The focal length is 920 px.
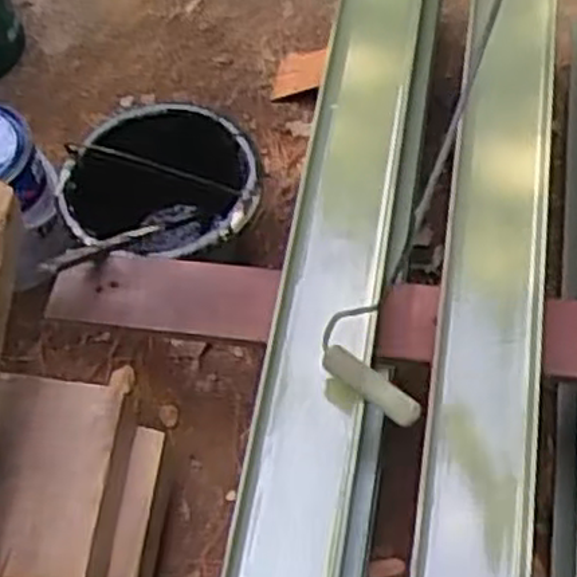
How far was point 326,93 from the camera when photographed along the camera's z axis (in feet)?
3.37

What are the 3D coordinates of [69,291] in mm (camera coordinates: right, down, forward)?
(-229, 5, 968)

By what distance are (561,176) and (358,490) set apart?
0.67 m

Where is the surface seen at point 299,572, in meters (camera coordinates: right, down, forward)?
(0.010, 0.250, 0.790)

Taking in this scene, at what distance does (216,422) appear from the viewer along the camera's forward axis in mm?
1143

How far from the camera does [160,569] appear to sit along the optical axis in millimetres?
1036

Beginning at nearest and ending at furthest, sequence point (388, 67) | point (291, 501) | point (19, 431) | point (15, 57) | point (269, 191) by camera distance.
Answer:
point (291, 501) < point (19, 431) < point (388, 67) < point (269, 191) < point (15, 57)

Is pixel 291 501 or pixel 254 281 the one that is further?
pixel 254 281

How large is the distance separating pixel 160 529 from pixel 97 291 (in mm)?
299

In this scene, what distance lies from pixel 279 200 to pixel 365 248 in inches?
15.05

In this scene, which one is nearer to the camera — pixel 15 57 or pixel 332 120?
pixel 332 120

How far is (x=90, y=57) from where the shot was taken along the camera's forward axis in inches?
59.80

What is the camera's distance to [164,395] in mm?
1167

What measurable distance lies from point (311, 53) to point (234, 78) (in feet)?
0.42

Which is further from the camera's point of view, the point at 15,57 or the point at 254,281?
the point at 15,57

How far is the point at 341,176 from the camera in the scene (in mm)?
984

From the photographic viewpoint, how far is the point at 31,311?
1.25m

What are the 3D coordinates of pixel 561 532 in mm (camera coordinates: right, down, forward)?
(273, 243, 892)

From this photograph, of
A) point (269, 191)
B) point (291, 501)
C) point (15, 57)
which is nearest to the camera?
point (291, 501)

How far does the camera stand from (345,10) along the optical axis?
42.96 inches

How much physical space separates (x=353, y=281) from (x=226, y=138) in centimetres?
34.6

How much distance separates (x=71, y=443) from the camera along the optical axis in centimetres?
92.8

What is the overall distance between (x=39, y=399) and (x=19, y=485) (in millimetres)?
97
